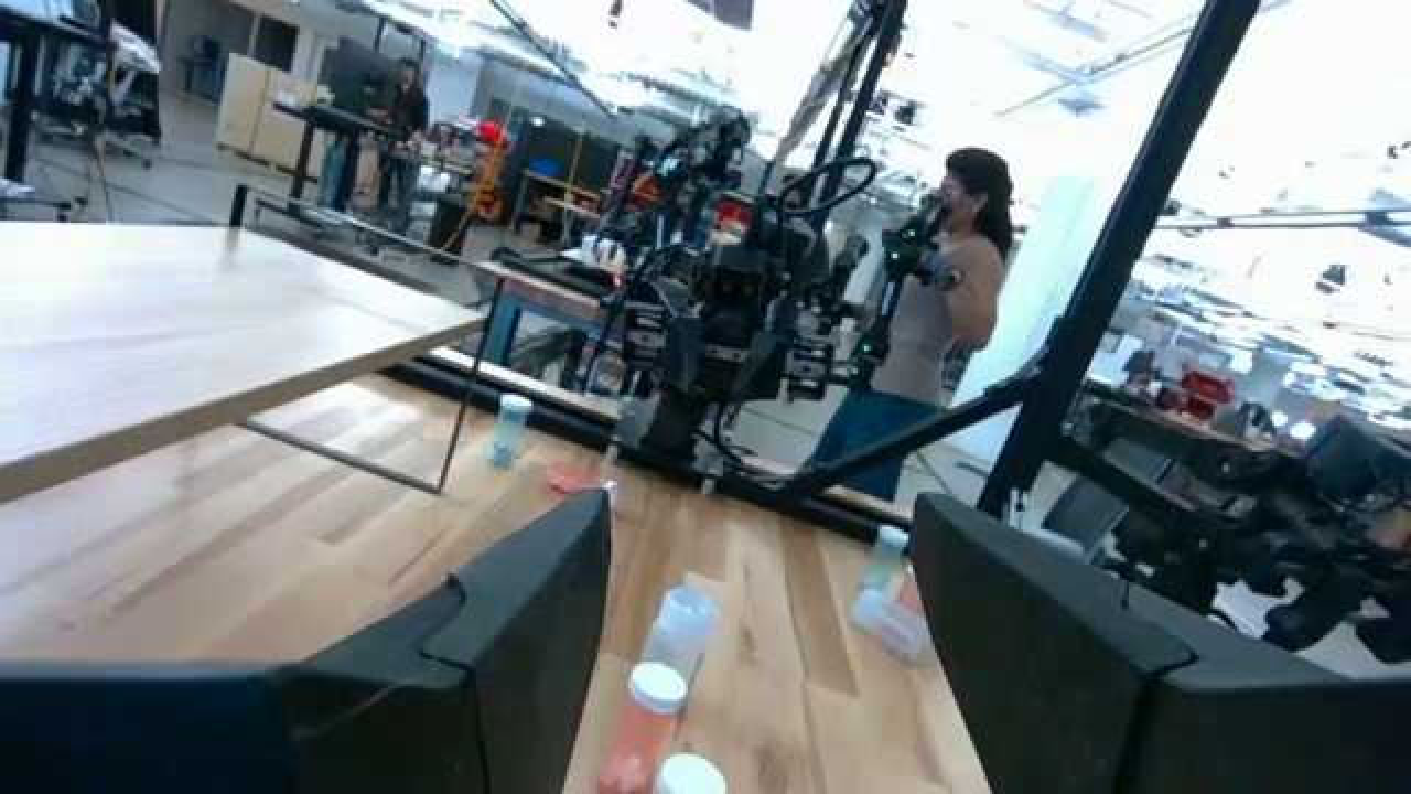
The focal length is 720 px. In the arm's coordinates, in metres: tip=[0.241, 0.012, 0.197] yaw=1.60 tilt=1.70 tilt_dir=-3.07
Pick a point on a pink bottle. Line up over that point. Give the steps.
Pink bottle: at (644, 735)
Spot straight below the gripper: below the image
Offset right in the image ≈ 0.019 m
Offset up in the image ≈ 0.185 m
Image right, in the arm's axes = (cos(yaw), sin(yaw)) = (cos(1.60), sin(1.60)) = (-0.029, 1.000)
Image up, in the arm's axes = (-sin(yaw), cos(yaw)) = (-1.000, -0.029)
Move = offset right · image right + offset up · image up = 0.019 · (-0.029, 1.000) + 0.185 · (-1.000, -0.029) = (-0.186, 0.014) m
Target = tip + move = (0.241, 0.012) + (-0.186, 0.014) = (0.055, 0.026) m
Length of the move = √((-0.186)² + 0.014²) = 0.187 m
Lined up to begin with (within 0.02 m)? 0.187 ≥ 0.02, so no
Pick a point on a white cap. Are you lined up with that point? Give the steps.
White cap: at (653, 684)
Spot straight below the gripper: below the image
Offset right in the image ≈ 0.015 m
Offset up in the image ≈ 0.184 m
Image right, in the arm's axes = (cos(yaw), sin(yaw)) = (cos(1.60), sin(1.60)) = (-0.029, 1.000)
Image up, in the arm's axes = (-sin(yaw), cos(yaw)) = (-1.000, -0.029)
Move = offset right · image right + offset up · image up = 0.015 · (-0.029, 1.000) + 0.184 · (-1.000, -0.029) = (-0.184, 0.010) m
Target = tip + move = (0.241, 0.012) + (-0.184, 0.010) = (0.057, 0.022) m
Length of the move = √((-0.184)² + 0.010²) = 0.184 m
Lined up (within 0.02 m)? 0.184 ≥ 0.02, so no
